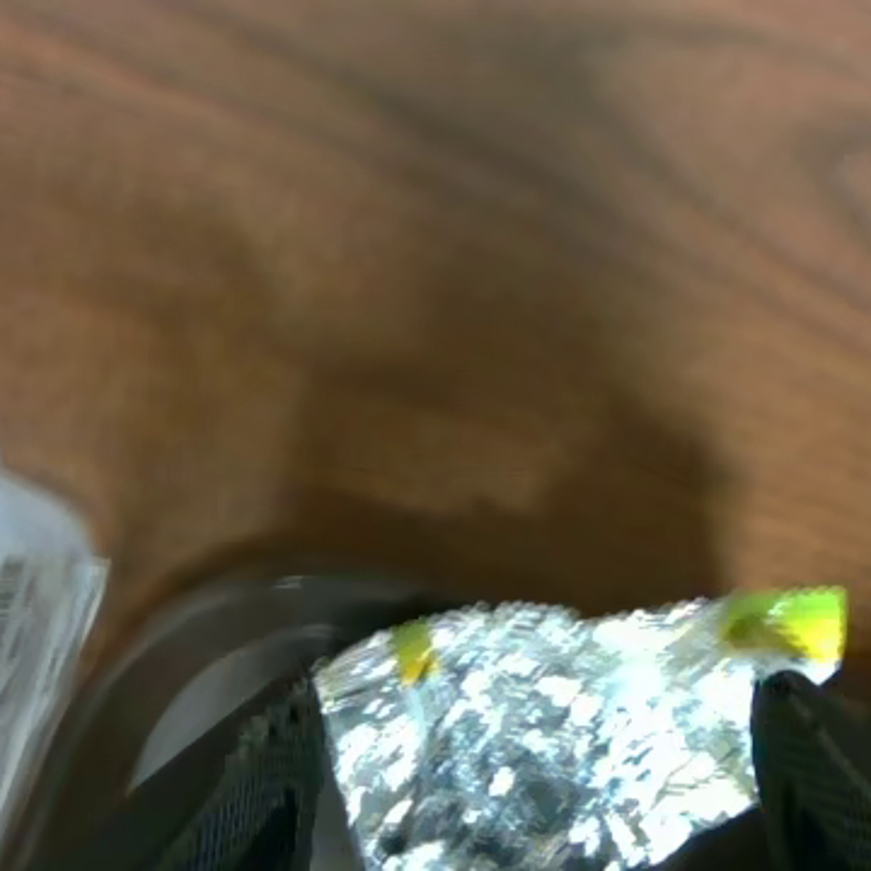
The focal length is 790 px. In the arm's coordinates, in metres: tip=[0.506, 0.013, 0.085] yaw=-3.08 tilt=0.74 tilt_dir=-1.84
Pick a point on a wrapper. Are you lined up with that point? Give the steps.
Wrapper: pixel (538, 729)
Going straight down, the gripper lands at: (449, 680)
Offset right in the picture ≈ 0.016 m
Offset up in the picture ≈ -0.009 m
Picture right, in the arm's axes = (cos(yaw), sin(yaw)) = (cos(-3.08), sin(-3.08)) = (-0.998, -0.062)
Picture up, in the arm's axes = (-sin(yaw), cos(yaw)) = (0.062, -0.998)
Move = offset right × picture right + offset up × picture up = 0.016 × (-0.998, -0.062) + (-0.009) × (0.062, -0.998) = (-0.017, 0.008) m
Goal = tip + move = (0.506, 0.013) + (-0.017, 0.008) = (0.489, 0.021) m
Distance to move = √((-0.017)² + 0.008²) = 0.019 m
Lined up (within 0.02 m)? 0.019 < 0.02, so yes
